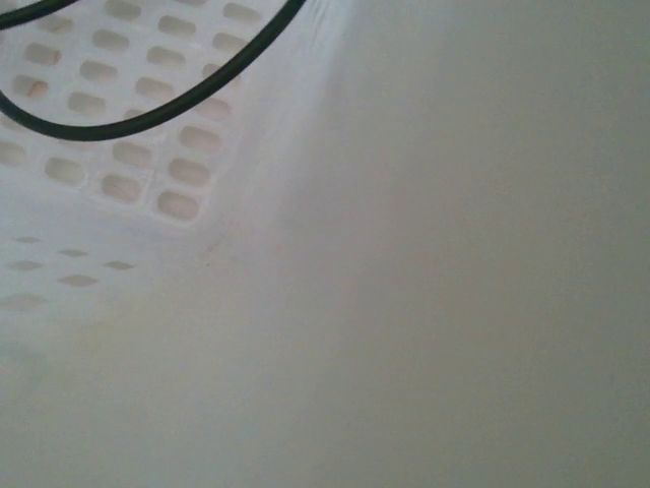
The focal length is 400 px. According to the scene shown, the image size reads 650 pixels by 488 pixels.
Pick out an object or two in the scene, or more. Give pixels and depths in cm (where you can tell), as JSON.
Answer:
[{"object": "perforated basket wall", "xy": [131, 168], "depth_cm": 10.8}, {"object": "black cable", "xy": [153, 117]}]

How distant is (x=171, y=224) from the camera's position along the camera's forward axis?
10.7cm

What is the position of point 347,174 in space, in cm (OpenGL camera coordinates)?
(0.6, 1.9, -11.3)

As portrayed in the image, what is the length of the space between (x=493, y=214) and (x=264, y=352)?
0.245 feet

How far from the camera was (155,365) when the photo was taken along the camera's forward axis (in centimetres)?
10.1

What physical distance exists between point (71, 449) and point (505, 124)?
0.126 meters

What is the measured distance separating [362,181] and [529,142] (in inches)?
2.00

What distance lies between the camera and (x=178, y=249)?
0.343 feet

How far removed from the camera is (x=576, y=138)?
11.7 cm

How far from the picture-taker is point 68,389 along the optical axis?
100mm

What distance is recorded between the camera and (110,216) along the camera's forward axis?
0.350 feet

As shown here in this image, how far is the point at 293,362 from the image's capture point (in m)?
0.108

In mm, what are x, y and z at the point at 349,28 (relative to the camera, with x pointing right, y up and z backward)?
(7, 63, -117)

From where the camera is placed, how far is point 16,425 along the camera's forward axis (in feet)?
0.334

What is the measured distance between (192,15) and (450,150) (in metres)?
0.081
